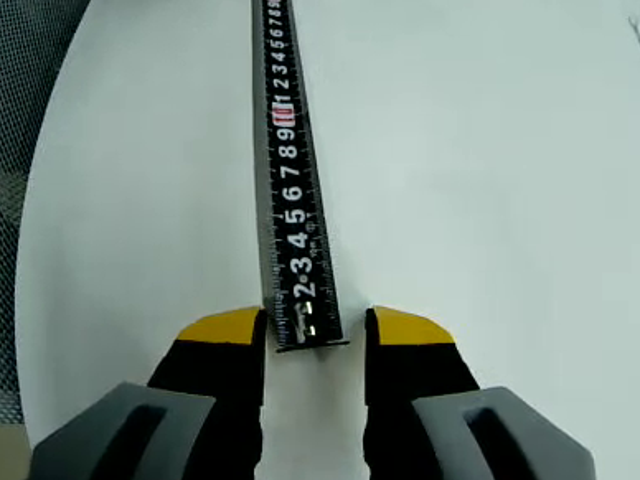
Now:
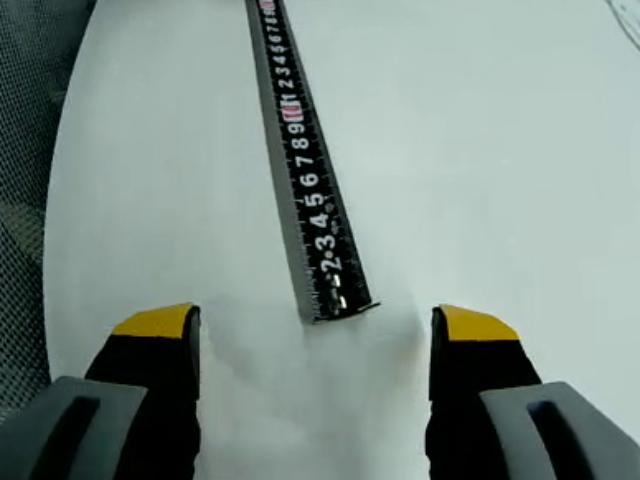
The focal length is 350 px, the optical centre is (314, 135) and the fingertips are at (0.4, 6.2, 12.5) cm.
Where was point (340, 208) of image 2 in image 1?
[322, 229]
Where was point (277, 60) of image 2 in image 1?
[276, 56]
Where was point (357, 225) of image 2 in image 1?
[336, 247]
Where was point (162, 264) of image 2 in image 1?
[135, 262]
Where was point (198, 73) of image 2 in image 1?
[193, 62]
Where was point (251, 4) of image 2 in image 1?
out of view
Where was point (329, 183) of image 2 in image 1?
[313, 200]
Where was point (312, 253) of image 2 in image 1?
[285, 275]
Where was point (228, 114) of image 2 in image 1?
[217, 109]
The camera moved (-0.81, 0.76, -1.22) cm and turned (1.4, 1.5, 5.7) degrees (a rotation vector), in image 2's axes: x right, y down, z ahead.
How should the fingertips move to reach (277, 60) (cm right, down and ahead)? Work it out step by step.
In image 1: (276, 56)
Lens distortion: small
Without the rotation = (276, 56) rotated by (-1.4, -1.5, -5.7) degrees = (260, 69)
Shift in x = 260 − 277 = -17 px
Pixels from centre = 260 − 314 = -54 px
Depth = (focal length × move right − pixels from centre × move ahead) ÷ shift = (350 × (-0.81) − (-54) × (-1.22)) ÷ (-17) = (-283.5 − 65.88) ÷ (-17) = -349.38 ÷ (-17) = 20.6 cm
Right of the camera ≈ -2.2 cm
Down from the camera ≈ -4.6 cm
From the fingertips = (right, down, depth) − fingertips = (-2.2, -4.6, 20.6) − (0.4, 6.2, 12.5) = (-2.6, -10.8, 8.1) cm
Would closing now pinch that exact spot? no
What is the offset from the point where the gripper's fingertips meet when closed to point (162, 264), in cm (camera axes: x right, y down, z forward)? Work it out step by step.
In image 1: (135, 262)
Lens distortion: too large to triangulate
Estimated depth ≈ 14.6 cm
Right of the camera ≈ -7.2 cm
Down from the camera ≈ 6.1 cm
From the fingertips = (right, down, depth) − fingertips = (-7.2, 6.1, 14.6) − (0.4, 6.2, 12.5) = (-7.6, -0.1, 2.1) cm
Would closing now pinch that exact spot? no
